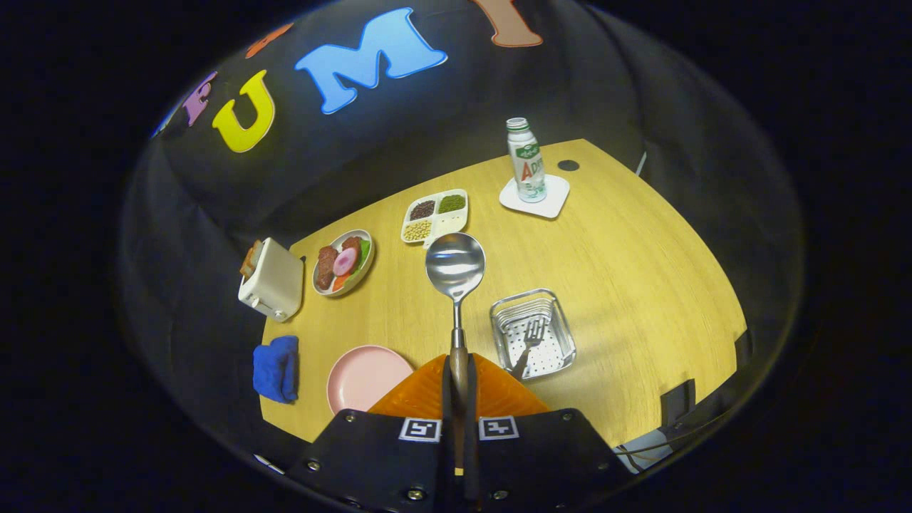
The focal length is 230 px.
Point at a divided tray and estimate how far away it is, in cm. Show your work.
Location: (436, 216)
Edge pixels: (400, 234), (468, 200)
Apparent span = sqrt((468 - 400)^2 + (234 - 200)^2) = 76 px
Actual span: about 17.9 cm
Distance from the camera = focal length * actual span / apparent span = 230 * 17.9 / 76 = 54.2 cm
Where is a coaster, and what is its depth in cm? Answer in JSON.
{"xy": [550, 202], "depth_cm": 43.0}
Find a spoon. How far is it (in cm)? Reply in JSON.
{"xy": [455, 285], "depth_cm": 14.9}
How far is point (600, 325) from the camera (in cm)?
26.8
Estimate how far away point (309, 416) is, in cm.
30.5
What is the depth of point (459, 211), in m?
0.502
